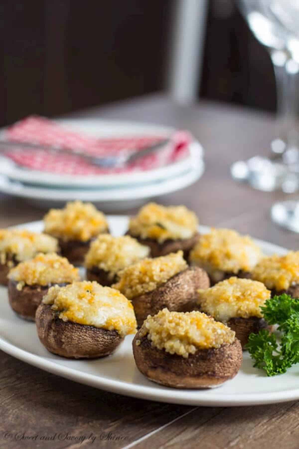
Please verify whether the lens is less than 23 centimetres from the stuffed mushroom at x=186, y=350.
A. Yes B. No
B
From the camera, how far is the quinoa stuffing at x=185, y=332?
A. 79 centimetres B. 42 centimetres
B
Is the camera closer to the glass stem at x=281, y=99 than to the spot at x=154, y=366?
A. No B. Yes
A
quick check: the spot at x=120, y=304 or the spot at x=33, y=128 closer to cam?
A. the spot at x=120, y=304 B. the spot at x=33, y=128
A
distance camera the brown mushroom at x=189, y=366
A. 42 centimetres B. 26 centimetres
A
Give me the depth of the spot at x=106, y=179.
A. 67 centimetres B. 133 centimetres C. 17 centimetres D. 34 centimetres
A
